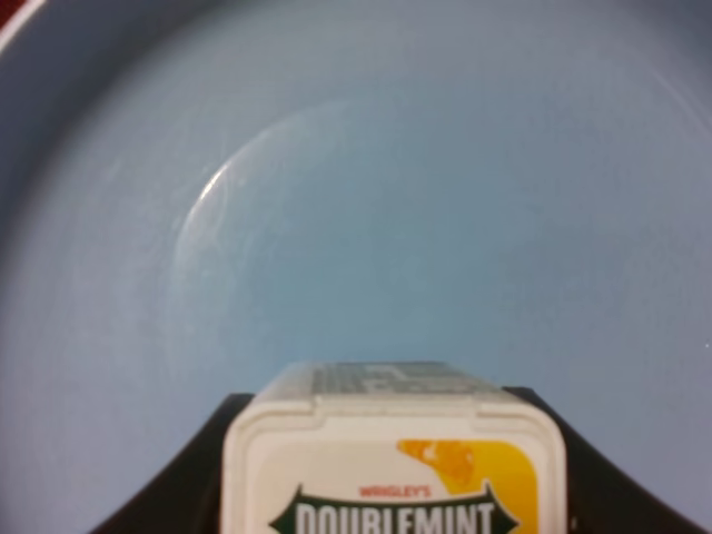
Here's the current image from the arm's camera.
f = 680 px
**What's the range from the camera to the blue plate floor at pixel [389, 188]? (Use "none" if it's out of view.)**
Around 17.3 centimeters

